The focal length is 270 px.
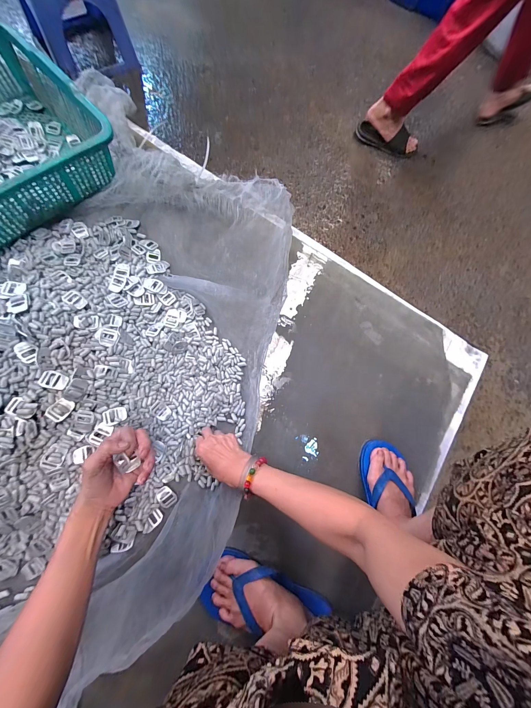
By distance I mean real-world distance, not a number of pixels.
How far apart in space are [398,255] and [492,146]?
2.109 feet

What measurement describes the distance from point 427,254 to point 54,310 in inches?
41.17

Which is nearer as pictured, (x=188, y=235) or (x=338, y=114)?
(x=188, y=235)

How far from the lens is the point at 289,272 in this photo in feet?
2.118

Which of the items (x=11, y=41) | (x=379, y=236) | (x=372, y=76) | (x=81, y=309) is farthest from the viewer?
(x=372, y=76)

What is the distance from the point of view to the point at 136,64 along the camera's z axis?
85.8cm

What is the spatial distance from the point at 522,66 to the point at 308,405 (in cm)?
129.7

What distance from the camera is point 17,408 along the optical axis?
41.5 centimetres

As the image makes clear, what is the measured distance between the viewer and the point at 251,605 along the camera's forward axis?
44.4 centimetres

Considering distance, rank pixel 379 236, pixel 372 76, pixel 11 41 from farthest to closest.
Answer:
pixel 372 76, pixel 379 236, pixel 11 41

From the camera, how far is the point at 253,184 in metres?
0.645

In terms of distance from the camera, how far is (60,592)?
30.3 cm

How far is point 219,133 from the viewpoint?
879 millimetres

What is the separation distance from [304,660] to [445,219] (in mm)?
1176

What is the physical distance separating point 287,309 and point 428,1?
1468 mm

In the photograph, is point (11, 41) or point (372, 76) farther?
point (372, 76)

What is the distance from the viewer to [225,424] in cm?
55.5

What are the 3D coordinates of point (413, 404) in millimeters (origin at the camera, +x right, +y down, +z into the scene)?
(350, 120, 629)

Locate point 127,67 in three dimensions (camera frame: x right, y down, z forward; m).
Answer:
(-0.436, -0.905, 0.841)

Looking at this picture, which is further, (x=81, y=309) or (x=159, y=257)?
(x=159, y=257)

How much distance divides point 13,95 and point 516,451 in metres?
1.198

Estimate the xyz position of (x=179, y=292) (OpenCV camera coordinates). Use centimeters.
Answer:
(-19.1, -13.7, 59.3)

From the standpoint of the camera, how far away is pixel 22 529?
42.1 centimetres
